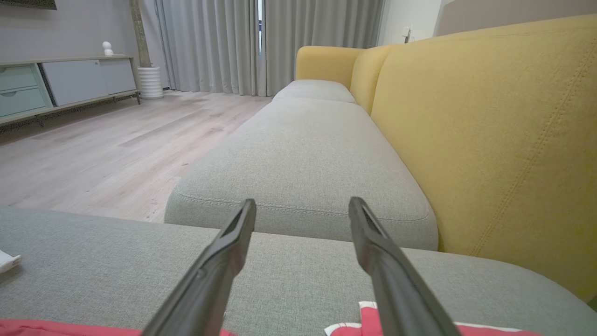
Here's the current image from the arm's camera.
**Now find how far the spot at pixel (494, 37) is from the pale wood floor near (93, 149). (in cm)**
196.7

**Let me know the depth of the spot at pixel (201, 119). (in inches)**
84.5

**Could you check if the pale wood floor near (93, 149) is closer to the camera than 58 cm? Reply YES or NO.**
NO

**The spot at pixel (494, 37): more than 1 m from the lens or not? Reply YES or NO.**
NO

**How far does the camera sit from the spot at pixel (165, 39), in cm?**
313.5

